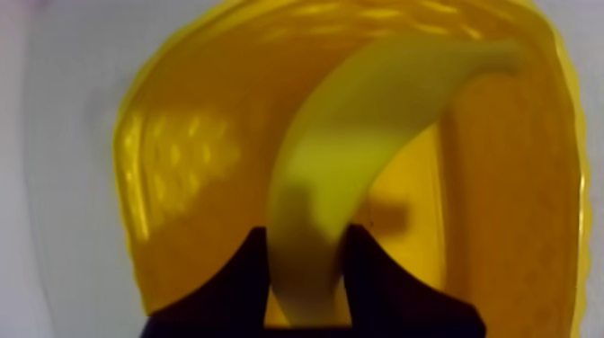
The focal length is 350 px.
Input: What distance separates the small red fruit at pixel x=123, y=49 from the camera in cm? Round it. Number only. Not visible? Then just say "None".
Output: None
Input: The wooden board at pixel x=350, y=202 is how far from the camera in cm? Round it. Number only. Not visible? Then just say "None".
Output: None
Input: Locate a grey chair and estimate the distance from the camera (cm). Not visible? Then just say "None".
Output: None
